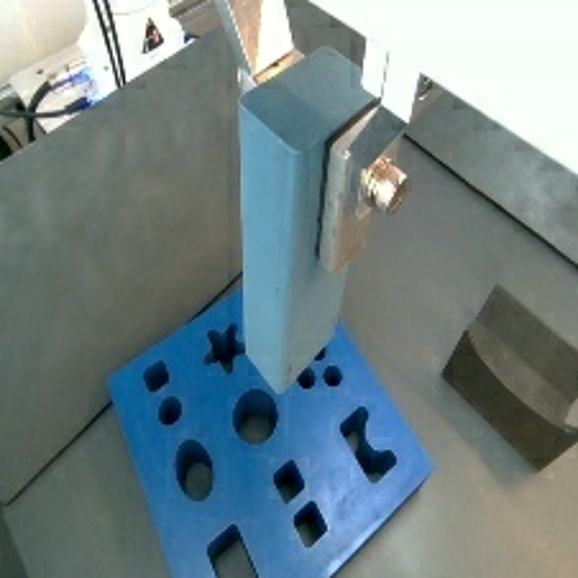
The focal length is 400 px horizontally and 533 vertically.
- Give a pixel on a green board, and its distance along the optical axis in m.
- no green board visible
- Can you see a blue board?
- yes
